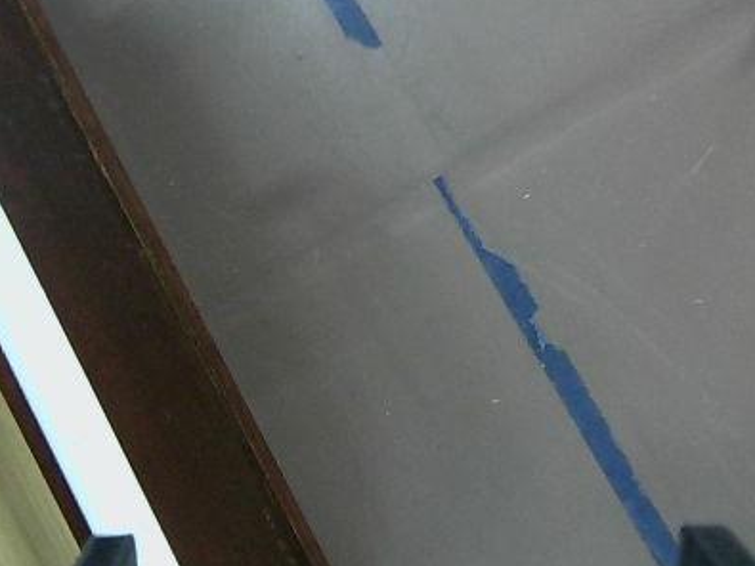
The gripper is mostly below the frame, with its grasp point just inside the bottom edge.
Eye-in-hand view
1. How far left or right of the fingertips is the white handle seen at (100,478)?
left 0.062 meters
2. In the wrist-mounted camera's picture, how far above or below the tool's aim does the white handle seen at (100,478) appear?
up 0.004 meters
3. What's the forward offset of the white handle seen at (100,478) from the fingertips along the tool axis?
0.029 meters
